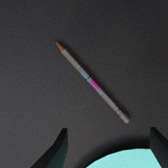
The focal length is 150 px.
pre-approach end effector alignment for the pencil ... Left: 1.1 centimetres, up: 2.3 centimetres
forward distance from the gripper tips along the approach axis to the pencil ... 8.3 centimetres
